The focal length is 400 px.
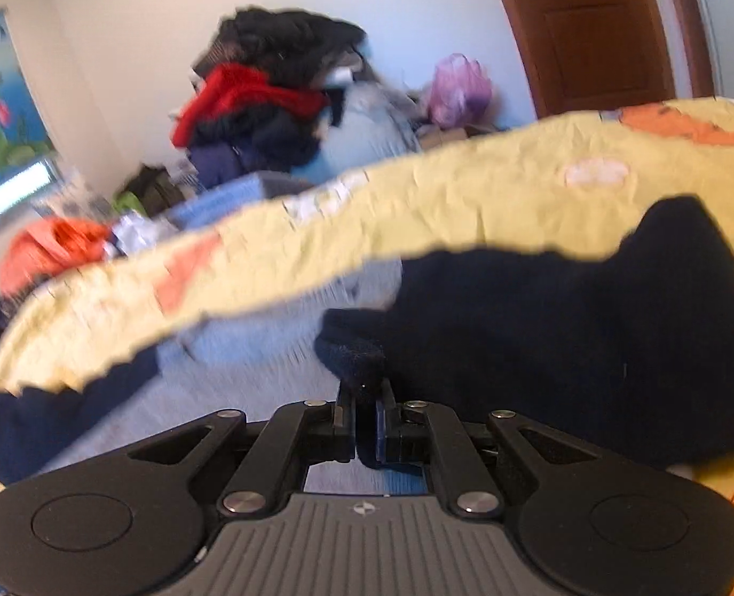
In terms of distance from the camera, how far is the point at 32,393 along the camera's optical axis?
30.3 centimetres

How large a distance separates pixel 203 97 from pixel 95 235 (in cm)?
84.7

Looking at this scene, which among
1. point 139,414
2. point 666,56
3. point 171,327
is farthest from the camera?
point 666,56

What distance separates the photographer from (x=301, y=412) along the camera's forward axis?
0.309 feet

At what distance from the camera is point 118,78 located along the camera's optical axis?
1.983 metres

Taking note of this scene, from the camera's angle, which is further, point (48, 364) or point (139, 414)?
point (48, 364)

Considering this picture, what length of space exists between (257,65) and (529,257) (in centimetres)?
163.9

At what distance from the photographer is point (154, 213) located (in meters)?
2.088

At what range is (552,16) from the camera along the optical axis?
147.0 centimetres

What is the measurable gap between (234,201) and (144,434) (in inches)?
22.61

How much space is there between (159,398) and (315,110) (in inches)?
60.95

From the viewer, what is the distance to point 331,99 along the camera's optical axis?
1.582 meters

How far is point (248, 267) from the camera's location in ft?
1.248

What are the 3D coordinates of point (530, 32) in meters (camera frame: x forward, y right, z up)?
(1.551, 0.823, 1.326)

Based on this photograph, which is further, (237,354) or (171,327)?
(171,327)

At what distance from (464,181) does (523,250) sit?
0.137 m

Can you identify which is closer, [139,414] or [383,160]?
[139,414]

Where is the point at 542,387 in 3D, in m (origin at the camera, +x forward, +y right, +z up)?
(0.148, 0.071, -0.036)

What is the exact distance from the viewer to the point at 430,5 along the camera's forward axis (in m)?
1.591

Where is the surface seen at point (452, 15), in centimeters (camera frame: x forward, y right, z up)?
(160.8, 43.7, 142.0)

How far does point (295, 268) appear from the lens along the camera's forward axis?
1.130 feet

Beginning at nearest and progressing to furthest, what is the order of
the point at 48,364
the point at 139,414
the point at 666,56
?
the point at 139,414 < the point at 48,364 < the point at 666,56

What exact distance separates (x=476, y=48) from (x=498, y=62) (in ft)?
0.440
